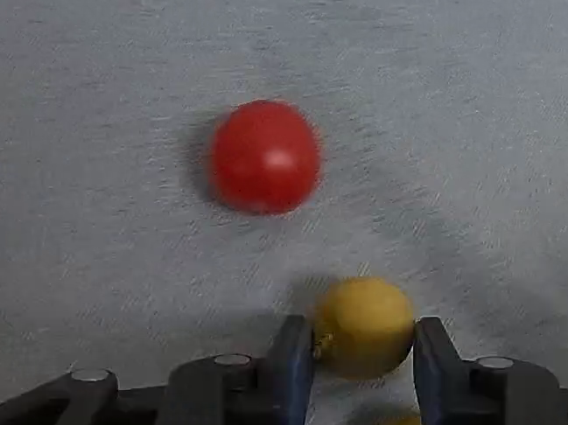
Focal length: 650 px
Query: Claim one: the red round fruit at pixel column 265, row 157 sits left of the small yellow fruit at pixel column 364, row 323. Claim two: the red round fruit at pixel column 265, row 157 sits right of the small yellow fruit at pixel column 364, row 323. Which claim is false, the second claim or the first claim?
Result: the second claim
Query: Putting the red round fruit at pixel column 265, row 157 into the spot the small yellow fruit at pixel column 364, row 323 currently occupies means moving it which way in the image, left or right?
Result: right
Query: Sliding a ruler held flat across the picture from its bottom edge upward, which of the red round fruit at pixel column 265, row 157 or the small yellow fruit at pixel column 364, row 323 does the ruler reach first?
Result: the small yellow fruit
